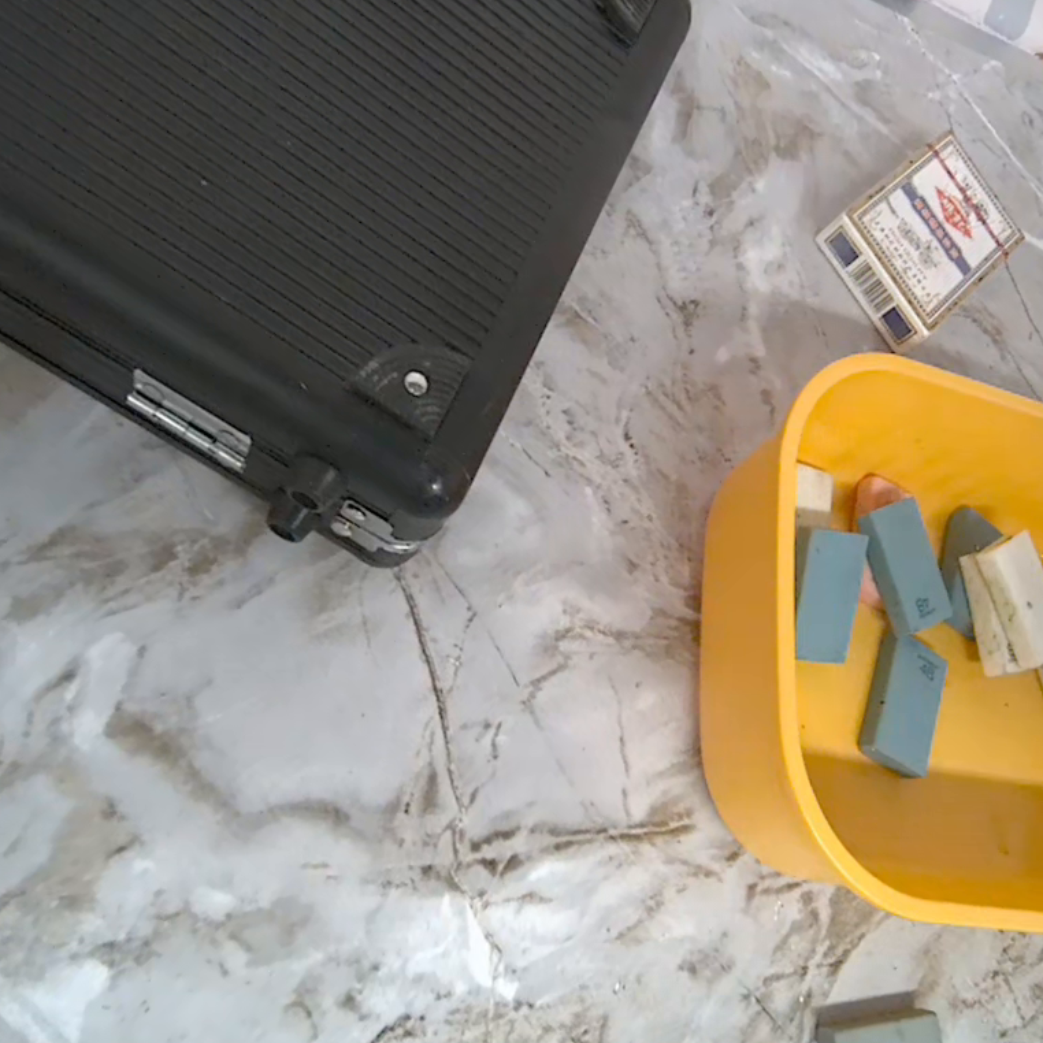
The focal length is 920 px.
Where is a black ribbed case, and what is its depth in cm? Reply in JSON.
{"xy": [18, 82], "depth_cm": 21.7}
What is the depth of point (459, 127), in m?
0.258
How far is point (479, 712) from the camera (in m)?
0.286
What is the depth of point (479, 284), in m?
0.249
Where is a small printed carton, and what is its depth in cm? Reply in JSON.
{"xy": [919, 238], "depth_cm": 38.6}
